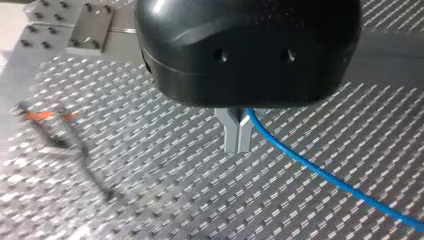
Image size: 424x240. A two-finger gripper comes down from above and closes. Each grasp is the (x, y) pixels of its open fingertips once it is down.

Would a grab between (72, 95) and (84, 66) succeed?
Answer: No

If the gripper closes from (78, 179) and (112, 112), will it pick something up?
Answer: No

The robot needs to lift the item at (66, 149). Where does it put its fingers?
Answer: [[41, 154], [49, 106]]

